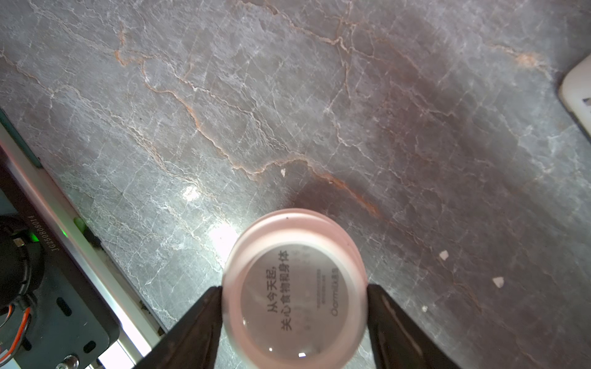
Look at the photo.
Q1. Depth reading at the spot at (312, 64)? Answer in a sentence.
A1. The scene depth at the spot at (312, 64) is 6.7 in.

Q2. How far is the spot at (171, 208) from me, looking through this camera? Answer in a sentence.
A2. The image puts the spot at (171, 208) at a depth of 6.7 in.

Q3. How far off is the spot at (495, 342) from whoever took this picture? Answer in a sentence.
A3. The z-distance from the camera to the spot at (495, 342) is 6.6 in.

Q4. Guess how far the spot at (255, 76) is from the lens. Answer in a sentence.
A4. Measured from the camera, the spot at (255, 76) is 6.7 in away.

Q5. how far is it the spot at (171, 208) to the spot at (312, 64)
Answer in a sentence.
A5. Taking depth into account, the spot at (171, 208) and the spot at (312, 64) are 6.2 in apart.

